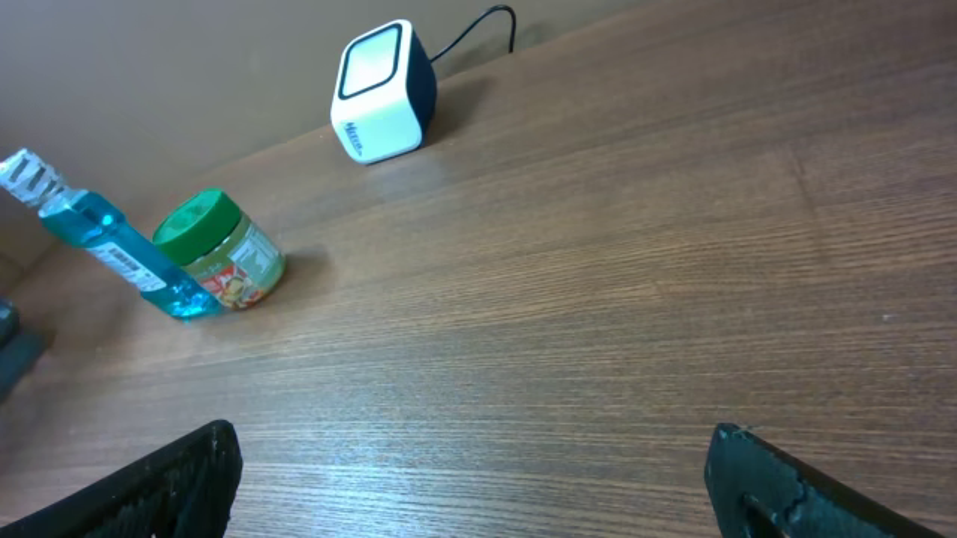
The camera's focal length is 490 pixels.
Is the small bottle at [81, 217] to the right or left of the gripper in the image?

Left

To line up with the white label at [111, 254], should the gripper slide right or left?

Left

